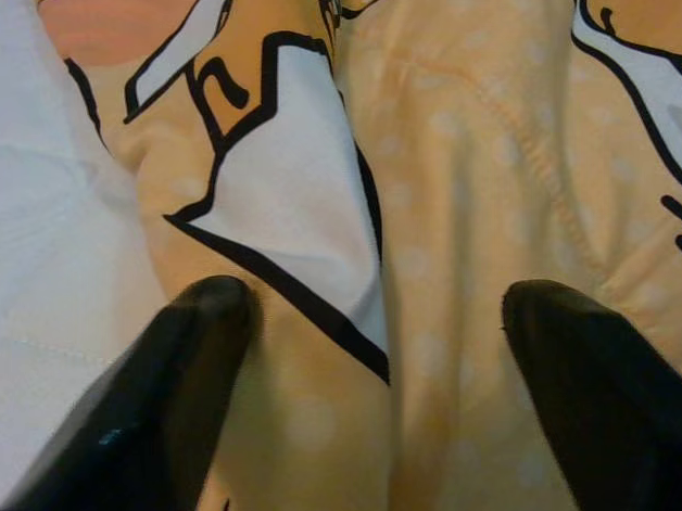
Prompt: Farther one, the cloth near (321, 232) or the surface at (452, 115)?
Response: The surface at (452, 115).

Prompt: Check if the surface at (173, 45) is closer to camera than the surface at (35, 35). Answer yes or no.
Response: Yes.

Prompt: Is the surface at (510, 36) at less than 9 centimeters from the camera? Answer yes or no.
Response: No.

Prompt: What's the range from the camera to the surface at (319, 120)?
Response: 13.2 centimeters.

